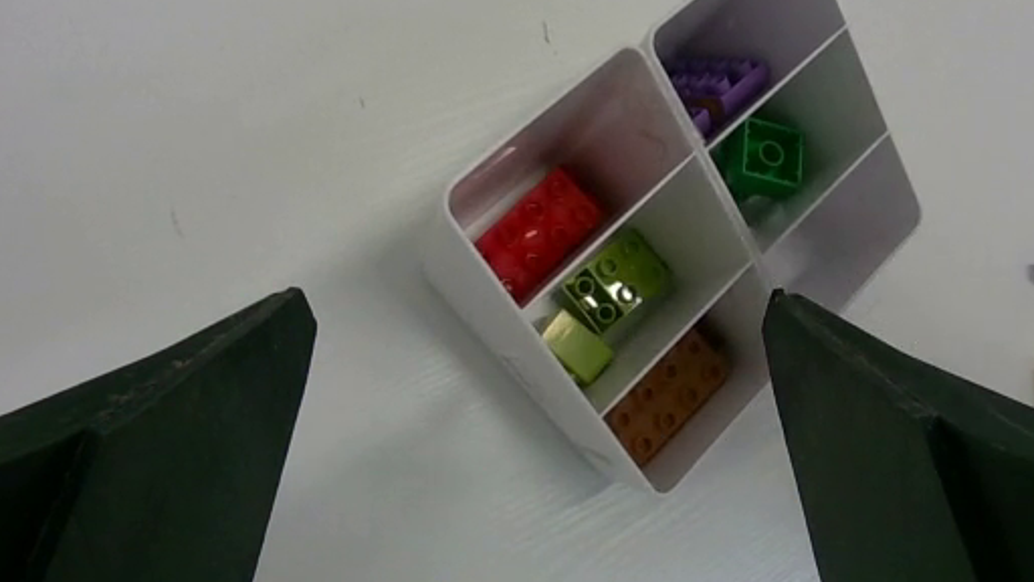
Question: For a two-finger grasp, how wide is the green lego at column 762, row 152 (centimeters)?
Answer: 4.0 cm.

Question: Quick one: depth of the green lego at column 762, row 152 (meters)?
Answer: 0.399 m.

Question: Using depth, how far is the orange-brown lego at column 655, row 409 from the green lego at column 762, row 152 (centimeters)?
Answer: 13.8 cm.

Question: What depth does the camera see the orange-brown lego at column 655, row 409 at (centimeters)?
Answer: 36.9 cm.

